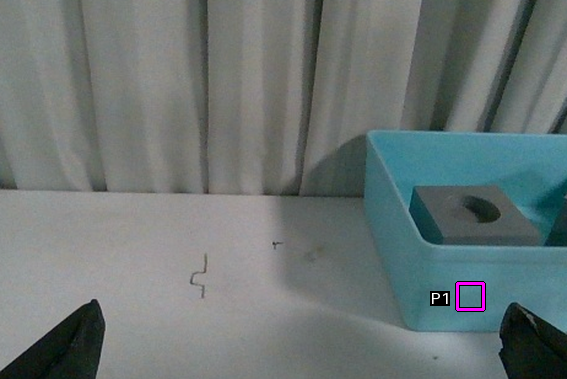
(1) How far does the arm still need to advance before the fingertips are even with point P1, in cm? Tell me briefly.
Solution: That'd be 24.3 cm.
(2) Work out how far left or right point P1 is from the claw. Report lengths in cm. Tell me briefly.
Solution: 18.1 cm right or so.
